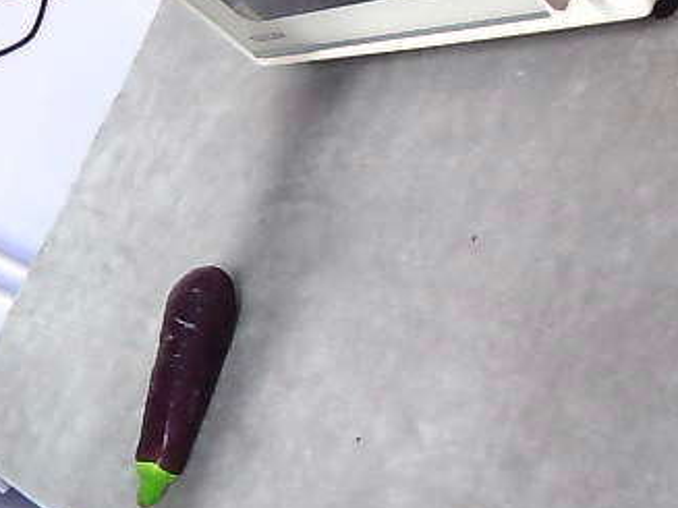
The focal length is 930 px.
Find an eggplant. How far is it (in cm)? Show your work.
Location: (200, 318)
Edge pixels: (161, 497), (211, 266)
Size in the image = sqrt((211 - 161)^2 + (497 - 266)^2) = 236 px
Real size ≈ 16.4 cm
Distance = focal length * real size / size in the image = 930 * 16.4 / 236 = 64.6 cm
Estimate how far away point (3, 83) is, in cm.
147.3
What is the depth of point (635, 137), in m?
0.507
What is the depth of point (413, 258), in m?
0.580
